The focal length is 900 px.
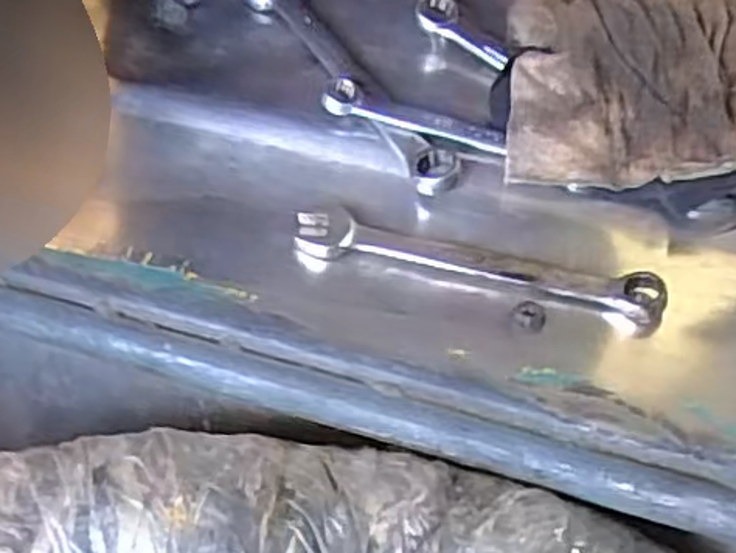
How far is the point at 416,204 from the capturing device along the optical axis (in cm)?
39.0

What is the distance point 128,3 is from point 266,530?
292 mm

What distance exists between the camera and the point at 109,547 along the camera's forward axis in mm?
286

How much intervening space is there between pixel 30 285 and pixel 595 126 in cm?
24.2

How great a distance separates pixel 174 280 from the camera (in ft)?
1.159

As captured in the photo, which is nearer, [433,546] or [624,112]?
[433,546]

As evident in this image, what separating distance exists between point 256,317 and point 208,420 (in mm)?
59

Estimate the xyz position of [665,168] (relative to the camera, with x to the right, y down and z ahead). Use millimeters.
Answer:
(123, -45, 372)

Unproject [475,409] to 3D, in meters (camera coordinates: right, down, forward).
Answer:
(0.038, 0.046, 0.315)

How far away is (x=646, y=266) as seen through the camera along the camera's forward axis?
0.395 metres

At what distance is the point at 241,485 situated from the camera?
0.975ft

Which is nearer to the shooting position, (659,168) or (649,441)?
(649,441)

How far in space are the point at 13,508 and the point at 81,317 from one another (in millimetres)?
81

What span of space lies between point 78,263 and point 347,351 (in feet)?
0.382

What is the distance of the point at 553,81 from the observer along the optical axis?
38.5 cm

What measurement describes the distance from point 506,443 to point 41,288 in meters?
0.191

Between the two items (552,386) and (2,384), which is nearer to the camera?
(552,386)

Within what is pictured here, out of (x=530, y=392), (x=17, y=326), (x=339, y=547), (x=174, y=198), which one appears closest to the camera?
(x=339, y=547)

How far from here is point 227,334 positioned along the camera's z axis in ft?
1.119

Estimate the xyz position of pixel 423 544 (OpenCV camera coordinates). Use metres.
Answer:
(0.017, 0.085, 0.286)

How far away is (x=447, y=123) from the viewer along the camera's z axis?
39.3cm

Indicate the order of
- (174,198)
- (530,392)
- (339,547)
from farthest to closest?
(174,198) → (530,392) → (339,547)

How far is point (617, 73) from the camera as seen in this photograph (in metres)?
0.386
